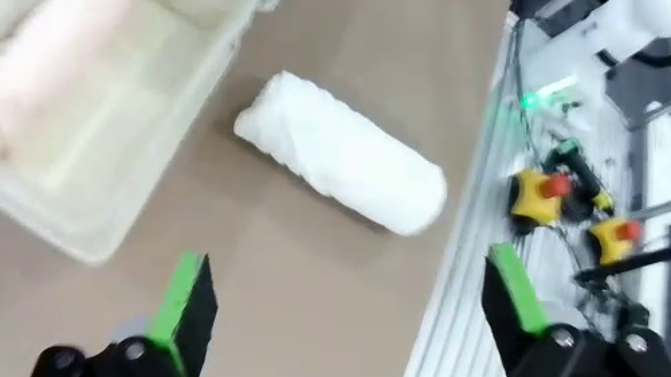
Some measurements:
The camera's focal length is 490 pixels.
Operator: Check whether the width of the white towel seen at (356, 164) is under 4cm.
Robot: No
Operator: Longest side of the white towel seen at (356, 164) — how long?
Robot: 20.5cm
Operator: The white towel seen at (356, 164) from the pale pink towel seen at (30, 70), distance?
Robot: 29.9cm
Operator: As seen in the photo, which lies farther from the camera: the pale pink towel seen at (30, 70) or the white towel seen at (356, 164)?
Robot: The white towel
